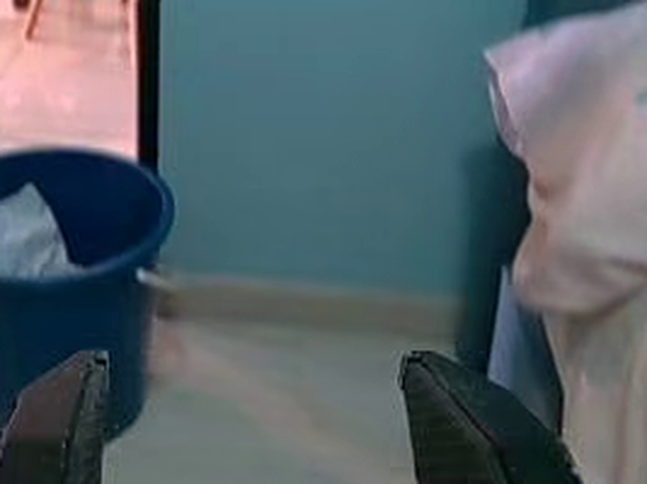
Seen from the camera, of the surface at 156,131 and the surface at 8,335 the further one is the surface at 156,131.
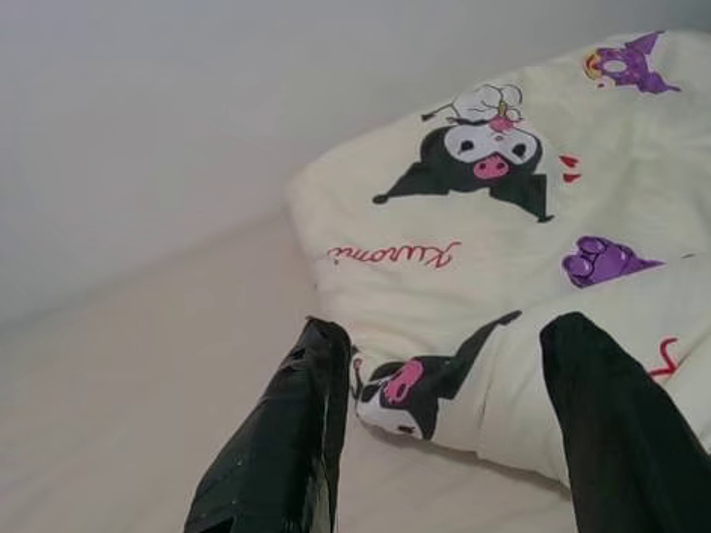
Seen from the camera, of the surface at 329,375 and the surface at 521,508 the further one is the surface at 521,508.
